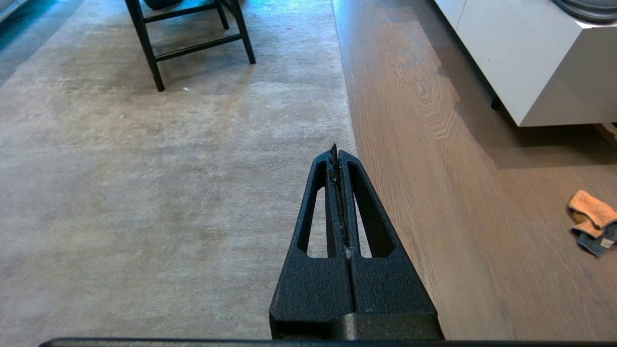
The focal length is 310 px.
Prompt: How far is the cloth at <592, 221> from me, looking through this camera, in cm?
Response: Estimated at 80.0 centimetres.

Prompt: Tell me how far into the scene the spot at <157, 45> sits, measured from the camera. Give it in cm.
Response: Its depth is about 149.4 centimetres.

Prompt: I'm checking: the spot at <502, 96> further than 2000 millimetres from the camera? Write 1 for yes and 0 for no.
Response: 0

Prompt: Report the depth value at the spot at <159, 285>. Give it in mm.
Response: Approximately 782 millimetres.

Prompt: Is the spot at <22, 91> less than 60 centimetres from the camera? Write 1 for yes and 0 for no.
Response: 0

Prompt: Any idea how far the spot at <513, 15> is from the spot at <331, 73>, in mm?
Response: Around 651 millimetres, point to point.

